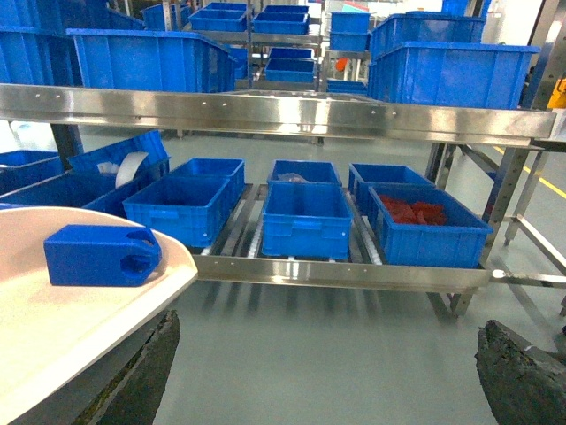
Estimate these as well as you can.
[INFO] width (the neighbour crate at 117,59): 15 cm.
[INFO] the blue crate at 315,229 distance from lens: 126 cm.
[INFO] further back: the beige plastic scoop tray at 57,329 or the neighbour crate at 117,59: The neighbour crate.
